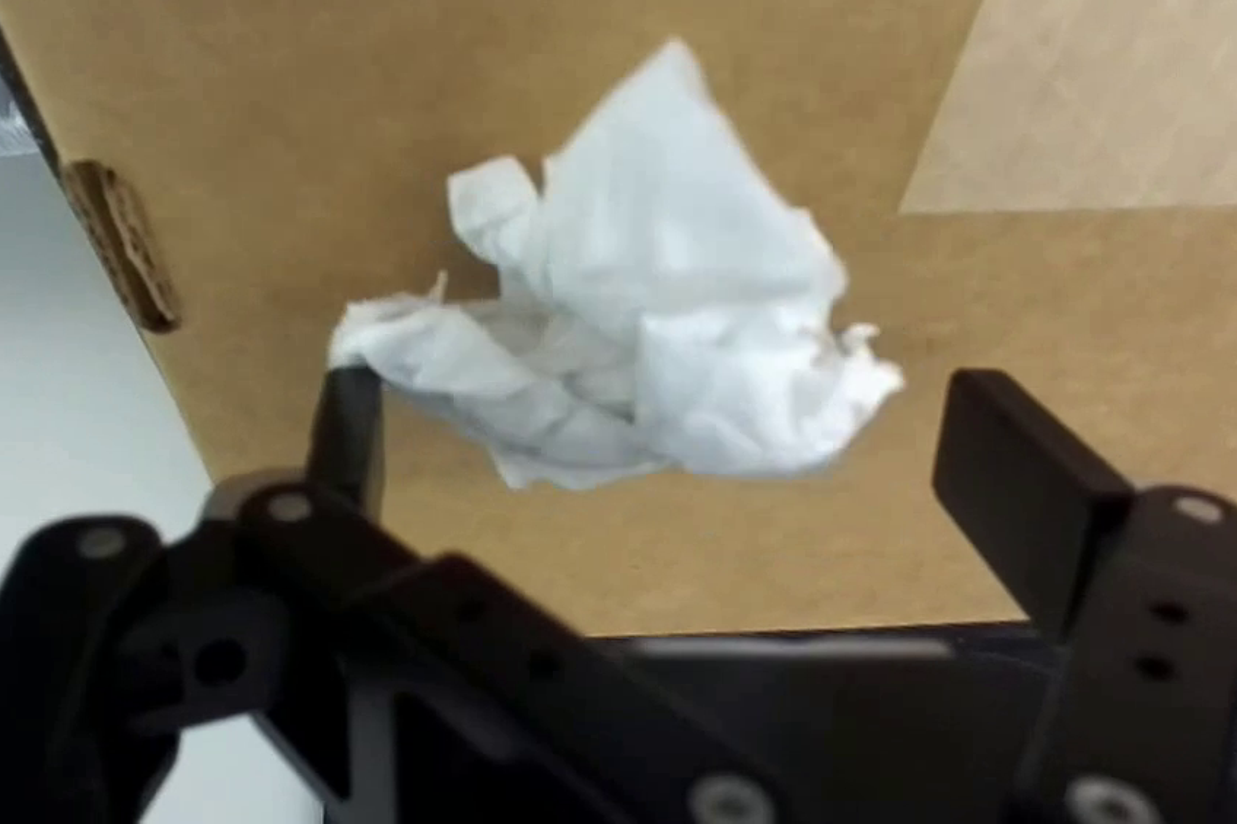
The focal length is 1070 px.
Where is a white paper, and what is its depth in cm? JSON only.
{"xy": [695, 315], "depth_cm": 14.1}
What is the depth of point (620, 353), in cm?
15.1
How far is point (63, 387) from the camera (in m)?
0.65
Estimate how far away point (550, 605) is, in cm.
26.1
